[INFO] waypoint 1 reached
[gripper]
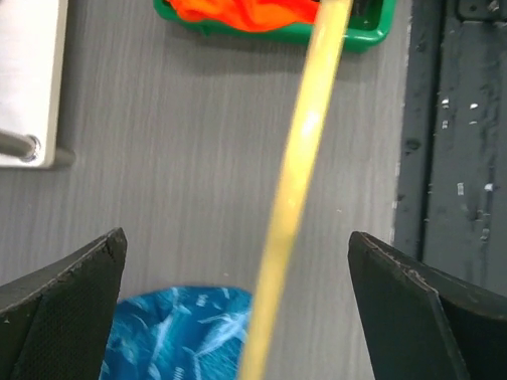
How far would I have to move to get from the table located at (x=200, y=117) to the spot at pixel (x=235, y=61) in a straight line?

7.7 cm

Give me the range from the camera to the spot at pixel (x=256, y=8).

38.1 cm

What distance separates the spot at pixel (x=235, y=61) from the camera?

46.3 cm

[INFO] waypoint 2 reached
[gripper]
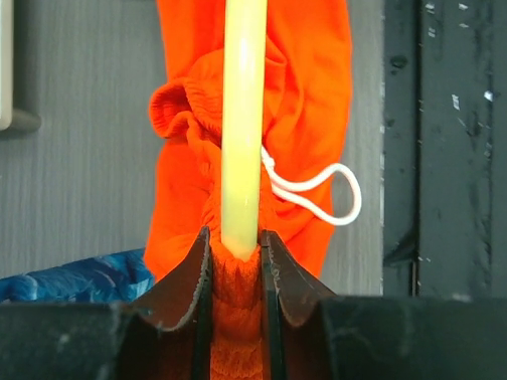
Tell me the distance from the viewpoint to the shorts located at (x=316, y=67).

34.8 cm

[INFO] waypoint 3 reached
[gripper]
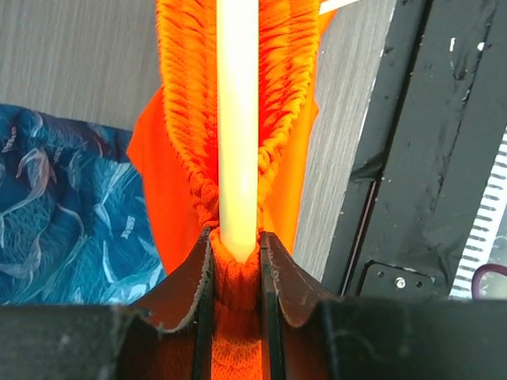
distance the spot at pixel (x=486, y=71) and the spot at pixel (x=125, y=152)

35.7 cm

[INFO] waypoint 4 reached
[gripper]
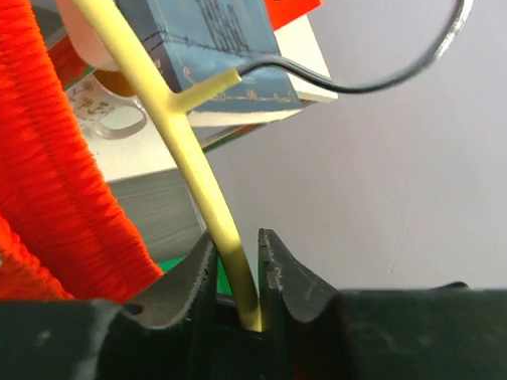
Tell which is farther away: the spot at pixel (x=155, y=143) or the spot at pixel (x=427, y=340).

the spot at pixel (x=155, y=143)

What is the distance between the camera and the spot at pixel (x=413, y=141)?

68.5 cm

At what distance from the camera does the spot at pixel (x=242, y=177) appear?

81.2 cm

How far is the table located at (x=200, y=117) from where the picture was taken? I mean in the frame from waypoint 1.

46.5 cm

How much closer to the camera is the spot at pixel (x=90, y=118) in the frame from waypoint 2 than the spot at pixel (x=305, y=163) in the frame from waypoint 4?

31.5 cm

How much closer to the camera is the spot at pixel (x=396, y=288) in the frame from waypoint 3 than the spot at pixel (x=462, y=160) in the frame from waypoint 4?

25.0 cm

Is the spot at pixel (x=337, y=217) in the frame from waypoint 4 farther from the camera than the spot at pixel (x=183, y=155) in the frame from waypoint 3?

yes

